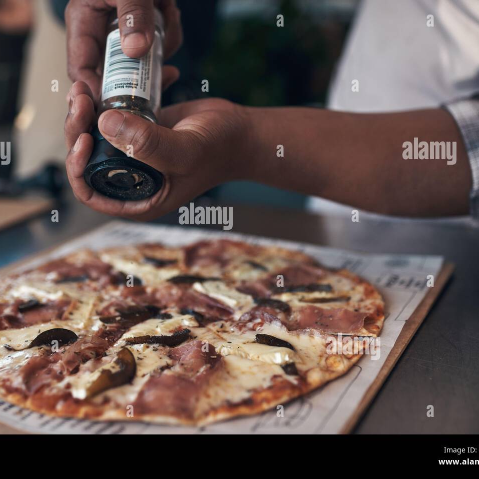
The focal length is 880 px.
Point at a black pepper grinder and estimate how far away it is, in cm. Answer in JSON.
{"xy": [134, 99], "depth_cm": 55.5}
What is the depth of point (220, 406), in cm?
49.6
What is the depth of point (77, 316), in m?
0.61
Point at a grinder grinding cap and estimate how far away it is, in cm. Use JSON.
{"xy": [119, 172], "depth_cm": 56.1}
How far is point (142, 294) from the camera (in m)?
0.65
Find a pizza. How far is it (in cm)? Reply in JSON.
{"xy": [162, 331], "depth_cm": 58.1}
